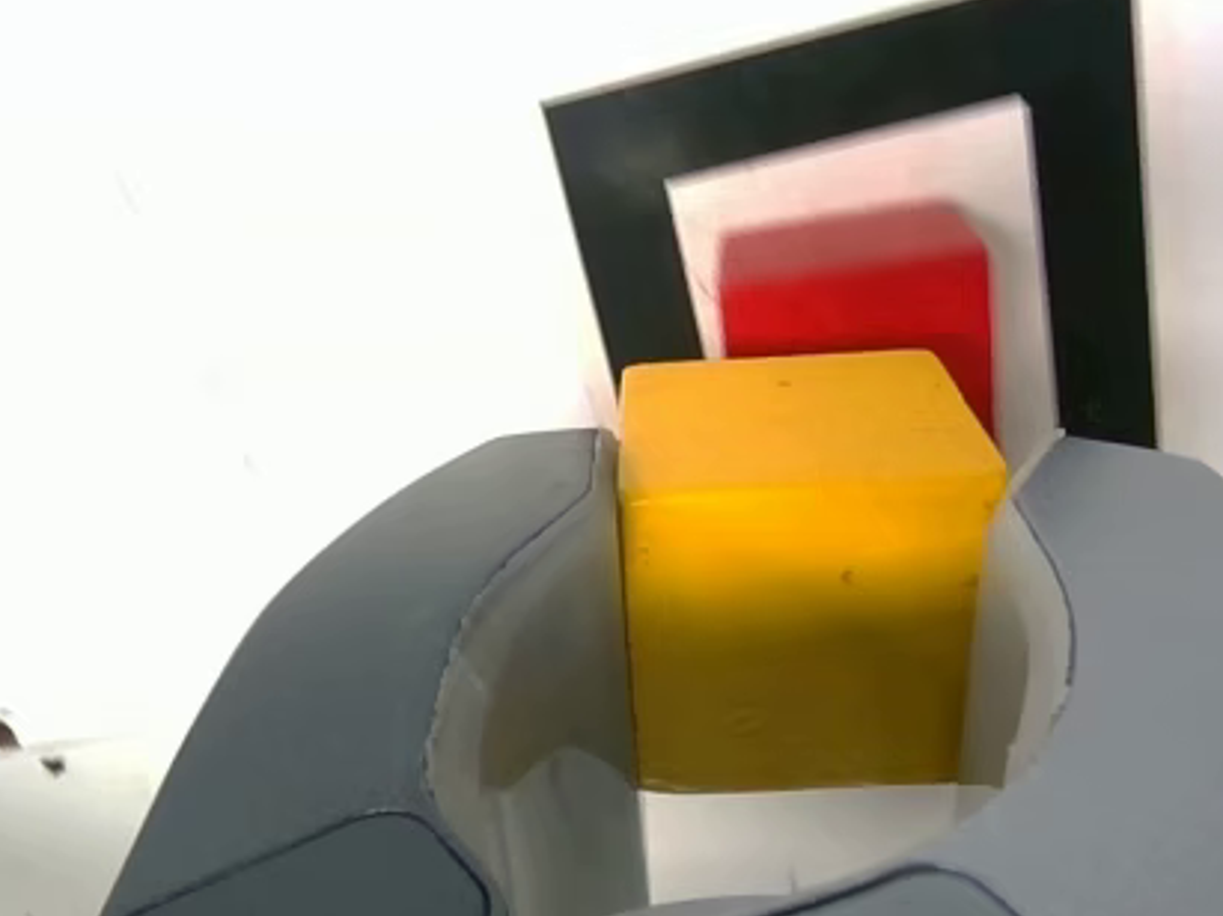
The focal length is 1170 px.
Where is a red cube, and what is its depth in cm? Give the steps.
Pixel: (894, 278)
Edge pixels: (721, 319), (992, 319)
Span in the image = 992 − 721 = 271 px
True span ≈ 3.9 cm
Distance = focal length × true span ÷ span in the image = 1170 × 3.9 ÷ 271 = 16.8 cm
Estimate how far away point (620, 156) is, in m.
0.20
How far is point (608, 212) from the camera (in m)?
0.21
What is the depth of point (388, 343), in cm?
22.1
